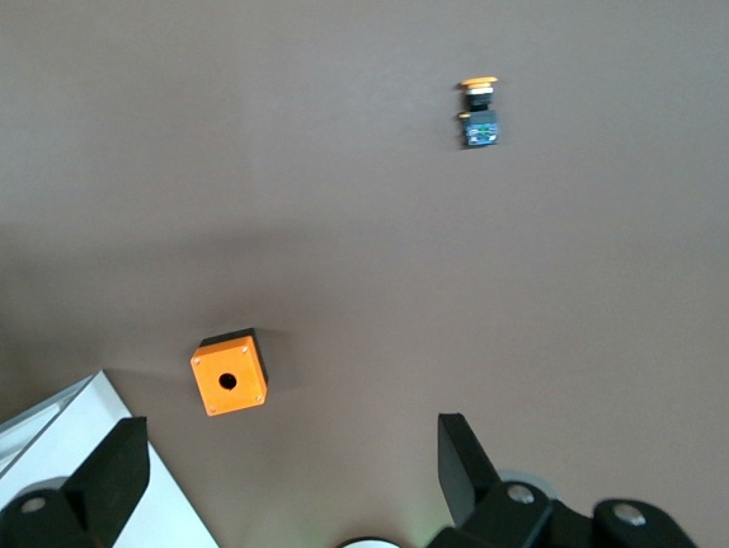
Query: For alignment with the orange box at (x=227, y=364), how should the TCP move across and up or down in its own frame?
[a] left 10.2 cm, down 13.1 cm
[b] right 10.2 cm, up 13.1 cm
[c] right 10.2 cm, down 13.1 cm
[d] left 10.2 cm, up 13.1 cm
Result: [a]
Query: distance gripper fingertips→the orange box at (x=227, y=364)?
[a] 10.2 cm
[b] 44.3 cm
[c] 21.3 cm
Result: [b]
